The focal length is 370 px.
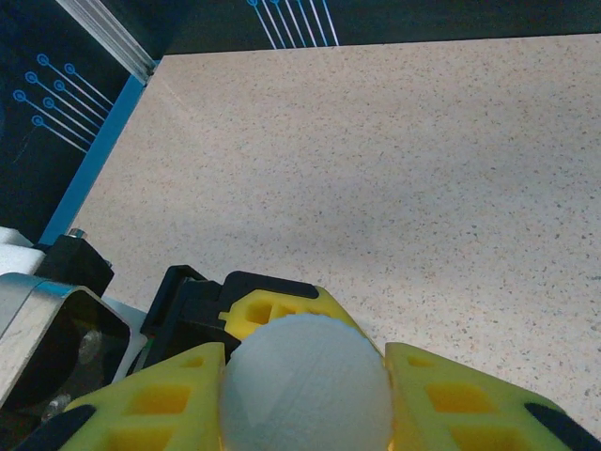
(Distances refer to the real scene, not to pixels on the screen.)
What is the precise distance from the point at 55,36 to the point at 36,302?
0.715 m

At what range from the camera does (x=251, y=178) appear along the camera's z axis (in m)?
0.507

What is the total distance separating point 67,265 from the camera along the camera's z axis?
0.109m

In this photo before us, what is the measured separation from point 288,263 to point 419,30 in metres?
0.348

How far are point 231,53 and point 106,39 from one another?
24.8cm

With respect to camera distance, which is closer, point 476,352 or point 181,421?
point 181,421

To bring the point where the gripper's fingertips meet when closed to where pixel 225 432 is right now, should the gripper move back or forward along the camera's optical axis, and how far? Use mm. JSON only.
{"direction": "back", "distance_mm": 17}

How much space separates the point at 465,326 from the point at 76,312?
1.085 feet

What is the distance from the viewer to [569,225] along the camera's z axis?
13.47 inches

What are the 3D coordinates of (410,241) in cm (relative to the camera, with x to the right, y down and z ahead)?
(11.6, 1.3, 39.2)

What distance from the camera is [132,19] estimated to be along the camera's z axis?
25.67 inches

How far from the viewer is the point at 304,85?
0.540 meters

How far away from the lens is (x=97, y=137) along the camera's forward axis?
0.698 metres

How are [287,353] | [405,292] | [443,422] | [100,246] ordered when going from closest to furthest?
1. [443,422]
2. [287,353]
3. [405,292]
4. [100,246]

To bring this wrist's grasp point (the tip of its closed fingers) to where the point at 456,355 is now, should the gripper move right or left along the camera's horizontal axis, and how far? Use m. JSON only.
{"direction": "right", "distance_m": 0.141}

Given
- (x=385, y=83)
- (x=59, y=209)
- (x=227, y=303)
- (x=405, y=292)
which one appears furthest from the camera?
(x=59, y=209)

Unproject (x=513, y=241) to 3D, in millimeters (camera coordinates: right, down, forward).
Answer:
(205, 12, 355)

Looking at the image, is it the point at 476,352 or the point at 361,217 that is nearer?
the point at 476,352

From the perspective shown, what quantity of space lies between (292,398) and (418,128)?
0.423 meters

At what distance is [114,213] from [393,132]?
17.45 inches

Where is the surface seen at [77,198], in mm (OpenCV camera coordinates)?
(-397, -54, 644)

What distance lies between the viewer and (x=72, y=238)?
0.113 m

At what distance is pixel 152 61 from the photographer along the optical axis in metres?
0.744

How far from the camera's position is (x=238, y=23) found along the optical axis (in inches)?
22.71

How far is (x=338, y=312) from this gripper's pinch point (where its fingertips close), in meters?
0.049

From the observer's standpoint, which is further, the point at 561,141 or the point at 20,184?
the point at 20,184

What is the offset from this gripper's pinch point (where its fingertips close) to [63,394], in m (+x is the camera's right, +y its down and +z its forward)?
(-0.066, 0.010, 0.006)
